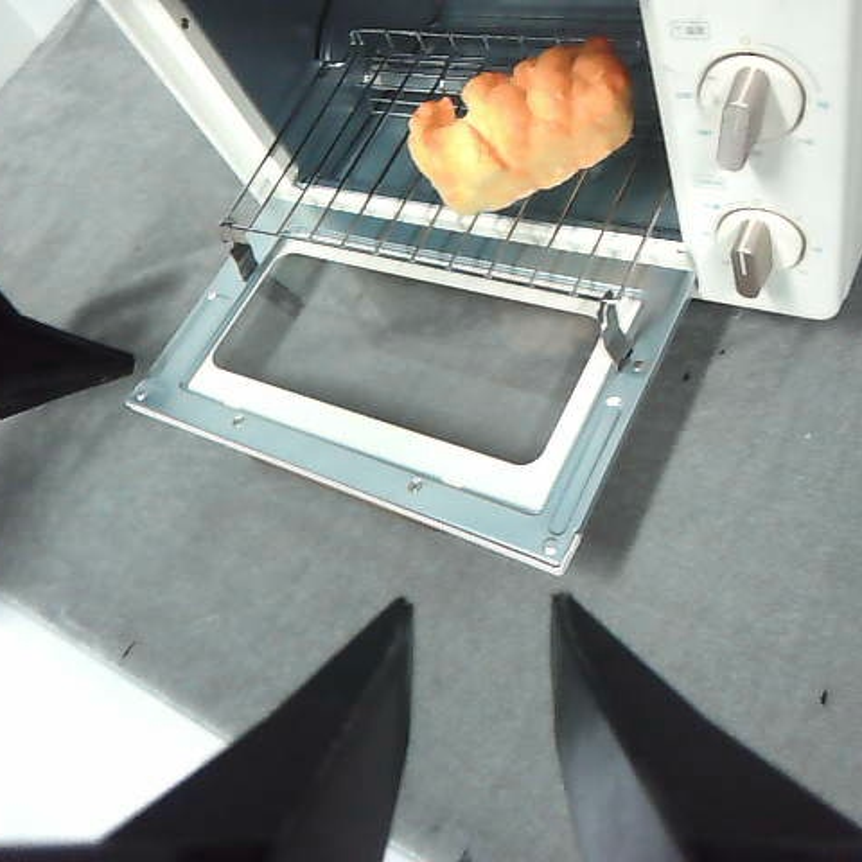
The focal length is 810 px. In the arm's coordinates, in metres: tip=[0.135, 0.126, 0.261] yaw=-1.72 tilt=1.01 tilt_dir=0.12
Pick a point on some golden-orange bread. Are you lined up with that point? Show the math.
Golden-orange bread: pixel (554, 117)
Going straight down, the gripper lands at: (713, 833)
Offset right in the image ≈ -0.012 m
Offset up in the image ≈ 0.274 m
Image right, in the arm's axes = (cos(yaw), sin(yaw)) = (cos(-1.72), sin(-1.72)) = (-0.149, -0.989)
Image up, in the arm's axes = (-sin(yaw), cos(yaw)) = (0.989, -0.149)
Move = offset right * image right + offset up * image up = -0.012 * (-0.149, -0.989) + 0.274 * (0.989, -0.149) = (0.273, -0.029) m
Goal = tip + move = (0.135, 0.126) + (0.273, -0.029) = (0.408, 0.097) m
Length of the move = sqrt(0.273^2 + (-0.029)^2) = 0.275 m
Lined up (within 0.02 m)? 0.275 >= 0.02, so no
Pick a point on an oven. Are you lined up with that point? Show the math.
Oven: pixel (449, 367)
Going straight down, the gripper lands at: (713, 833)
Offset right in the image ≈ -0.110 m
Offset up in the image ≈ 0.243 m
Image right, in the arm's axes = (cos(yaw), sin(yaw)) = (cos(-1.72), sin(-1.72)) = (-0.149, -0.989)
Image up, in the arm's axes = (-sin(yaw), cos(yaw)) = (0.989, -0.149)
Move = offset right * image right + offset up * image up = -0.110 * (-0.149, -0.989) + 0.243 * (0.989, -0.149) = (0.257, 0.073) m
Goal = tip + move = (0.135, 0.126) + (0.257, 0.073) = (0.392, 0.199) m
Length of the move = sqrt(0.257^2 + 0.073^2) = 0.267 m
Lined up (within 0.02 m)? 0.267 >= 0.02, so no
